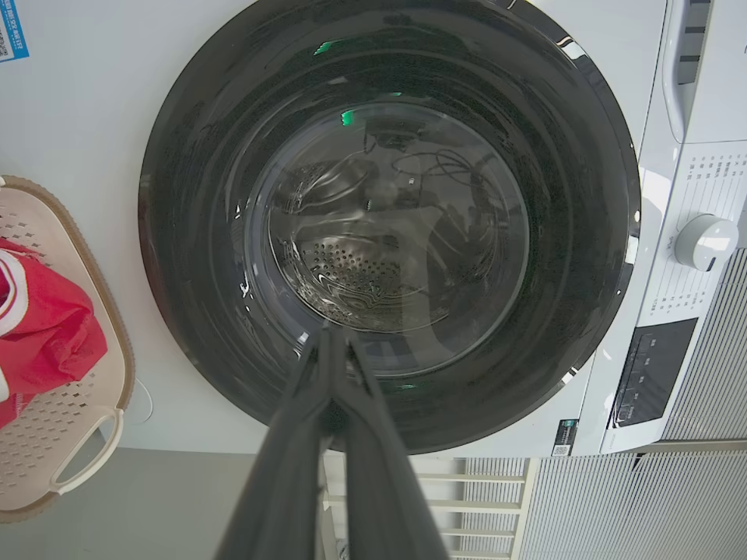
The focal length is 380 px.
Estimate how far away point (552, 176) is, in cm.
30.4
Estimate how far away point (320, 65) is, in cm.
29.2
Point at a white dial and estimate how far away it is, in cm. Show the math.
Location: (705, 242)
Endpoints: (696, 268), (715, 216)
Size in pixels = sqrt((715 - 696)**2 + (268 - 216)**2) = 55 px
Actual size ~ 4.8 cm
Distance = focal length * actual size / size in pixels = 380 * 4.8 / 55 = 33.2 cm
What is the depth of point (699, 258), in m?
0.332
